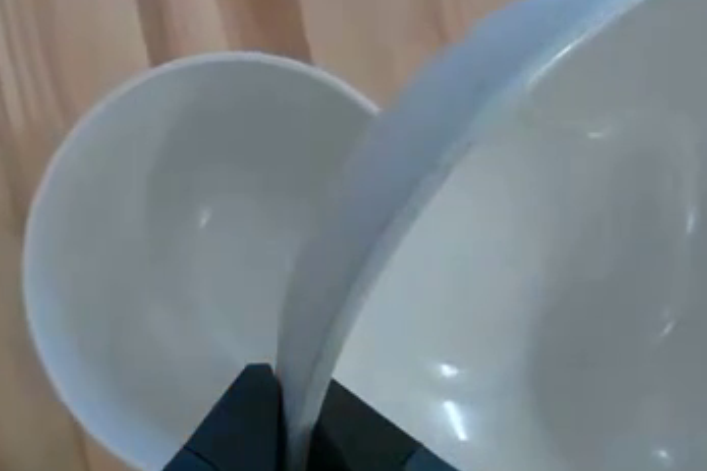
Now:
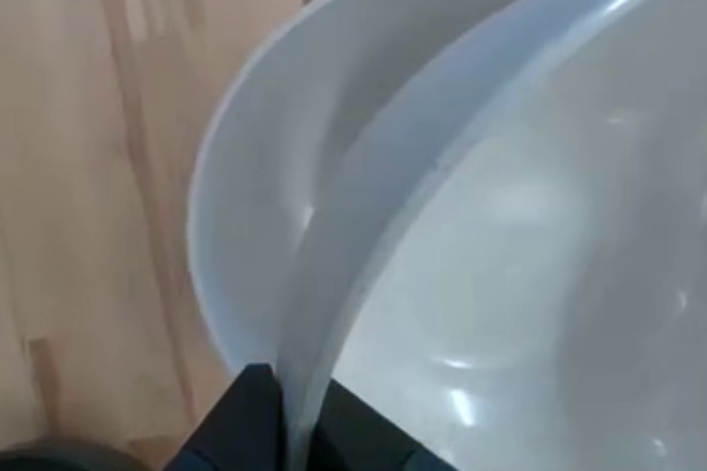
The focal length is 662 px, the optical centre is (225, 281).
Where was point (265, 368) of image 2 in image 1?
on the gripper
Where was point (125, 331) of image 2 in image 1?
[21, 388]
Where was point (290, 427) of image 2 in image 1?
on the gripper
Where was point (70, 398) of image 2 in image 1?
out of view
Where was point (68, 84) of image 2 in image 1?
out of view
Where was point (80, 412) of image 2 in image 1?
out of view
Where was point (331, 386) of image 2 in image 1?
on the gripper
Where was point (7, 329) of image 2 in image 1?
out of view
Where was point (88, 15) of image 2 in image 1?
out of view
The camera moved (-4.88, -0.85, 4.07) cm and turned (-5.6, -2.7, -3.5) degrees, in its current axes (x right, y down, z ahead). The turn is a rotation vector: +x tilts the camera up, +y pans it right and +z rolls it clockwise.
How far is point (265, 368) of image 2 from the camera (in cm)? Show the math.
Match in image 1: it moves with the camera, so can't triangulate
Depth ≈ 10.3 cm
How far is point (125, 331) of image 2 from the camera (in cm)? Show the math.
Match in image 1: (21, 388)
Lens distortion: small
Corrected for the turn = (21, 388) rotated by (5.6, 2.7, 3.5) degrees = (53, 310)
Parallax in x = 53 − 125 = -72 px
Pixels from centre = 53 − 225 = -172 px
Depth = (focal length × move right − pixels from centre × move ahead) / parallax = (662 × (-4.88) − (-172) × 4.07) / (-72) = (-3230.56 − (-700.04)) / (-72) = -2530.52 / (-72) = 35.1 cm
